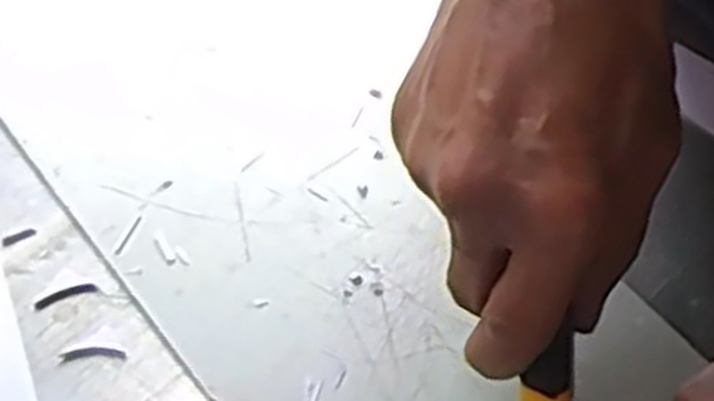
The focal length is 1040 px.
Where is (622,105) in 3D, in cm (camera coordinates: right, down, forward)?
(6.9, -2.5, 26.6)

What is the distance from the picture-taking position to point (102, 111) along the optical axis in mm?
447

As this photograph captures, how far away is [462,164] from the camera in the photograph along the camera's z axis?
0.903ft

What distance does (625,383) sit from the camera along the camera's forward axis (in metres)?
0.352

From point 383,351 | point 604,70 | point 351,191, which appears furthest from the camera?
point 351,191

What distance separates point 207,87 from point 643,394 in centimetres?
22.0

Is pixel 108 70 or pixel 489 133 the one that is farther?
pixel 108 70

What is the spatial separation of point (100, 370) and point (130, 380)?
0.042 ft

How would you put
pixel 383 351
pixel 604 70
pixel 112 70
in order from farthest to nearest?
pixel 112 70 > pixel 383 351 > pixel 604 70

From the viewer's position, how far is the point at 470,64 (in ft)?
0.922

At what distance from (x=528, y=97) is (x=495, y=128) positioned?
0.012 m

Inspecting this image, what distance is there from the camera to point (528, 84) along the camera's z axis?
0.270 meters

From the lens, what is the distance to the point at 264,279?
39.0cm

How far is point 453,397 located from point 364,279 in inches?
2.24

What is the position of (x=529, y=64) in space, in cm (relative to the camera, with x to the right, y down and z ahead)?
(4.5, -3.6, 27.1)

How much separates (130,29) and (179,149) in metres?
0.079

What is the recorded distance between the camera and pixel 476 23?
0.281 m

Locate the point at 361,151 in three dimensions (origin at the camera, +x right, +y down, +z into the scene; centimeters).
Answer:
(0.2, -2.0, 41.6)

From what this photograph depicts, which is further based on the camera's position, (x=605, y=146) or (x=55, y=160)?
(x=55, y=160)

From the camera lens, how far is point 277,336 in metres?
0.377

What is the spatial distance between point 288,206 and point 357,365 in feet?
0.240

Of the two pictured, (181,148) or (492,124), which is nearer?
(492,124)

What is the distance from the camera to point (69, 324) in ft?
1.297
